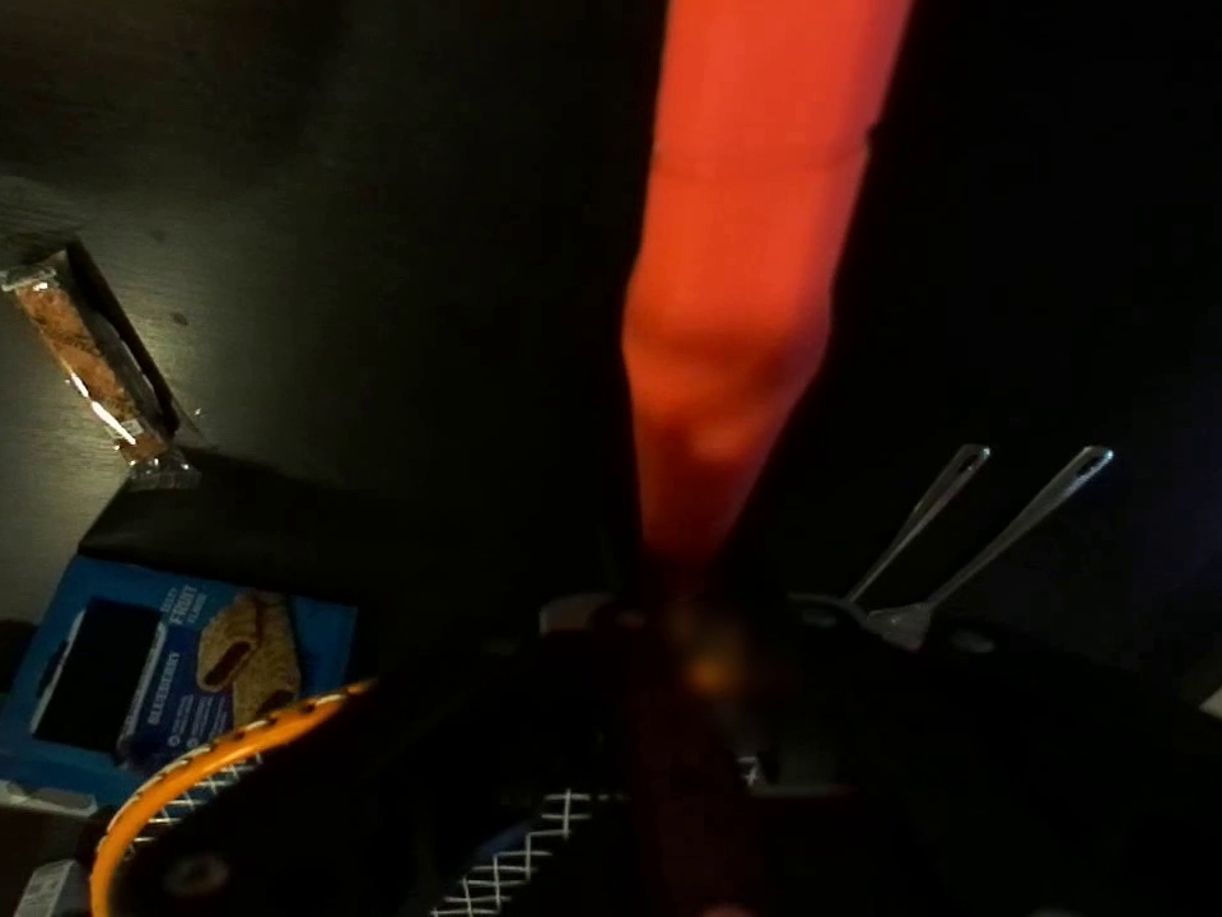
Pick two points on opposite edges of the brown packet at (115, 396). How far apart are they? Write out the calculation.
Actual span: about 16.5 cm
Edge pixels: (29, 265), (176, 488)
Span in the image = sqrt((176 - 29)^2 + (488 - 265)^2) = 267 px
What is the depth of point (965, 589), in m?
0.665
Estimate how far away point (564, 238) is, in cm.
49.5
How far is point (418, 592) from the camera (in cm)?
67.5
